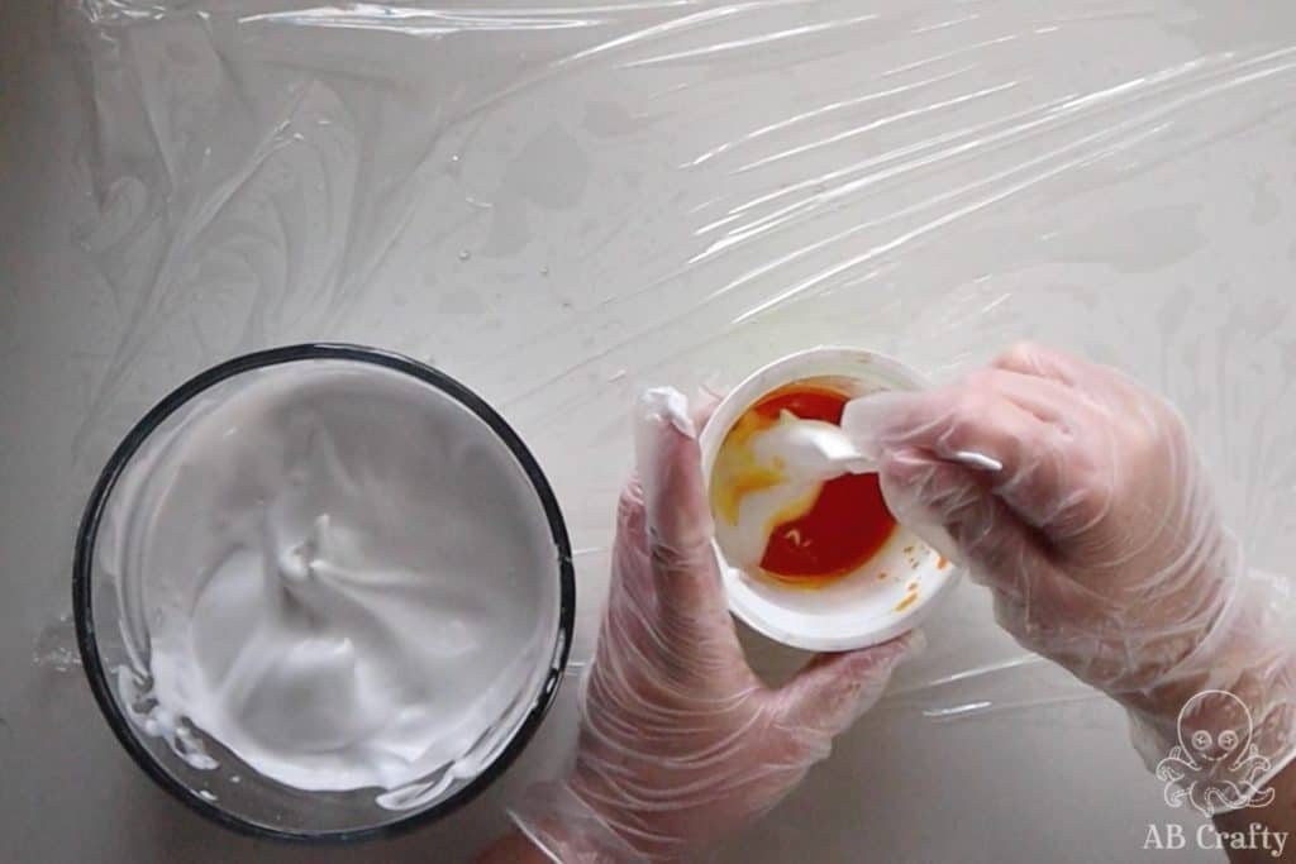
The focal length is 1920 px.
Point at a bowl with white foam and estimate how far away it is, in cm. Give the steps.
Location: (322, 593)
Endpoints: (96, 485), (551, 702)
Span in the image = √((551 - 96)² + (702 - 485)²) = 504 px
True span ≈ 16.8 cm
Depth = focal length × true span / span in the image = 1920 × 16.8 / 504 = 64.0 cm
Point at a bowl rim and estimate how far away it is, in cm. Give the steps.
Location: (290, 358)
Endpoints: (72, 563), (575, 606)
Span in the image = √((575 - 72)² + (606 - 563)²) = 505 px
True span ≈ 16.3 cm
Depth = focal length × true span / span in the image = 1920 × 16.3 / 505 = 62.0 cm
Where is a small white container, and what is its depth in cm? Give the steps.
Location: (863, 588)
Endpoints: (804, 353), (853, 648)
Span in the image = √((853 - 804)² + (648 - 353)²) = 299 px
True span ≈ 10.1 cm
Depth = focal length × true span / span in the image = 1920 × 10.1 / 299 = 64.9 cm
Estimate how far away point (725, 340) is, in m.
0.69
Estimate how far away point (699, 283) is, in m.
0.69
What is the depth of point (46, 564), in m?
0.68
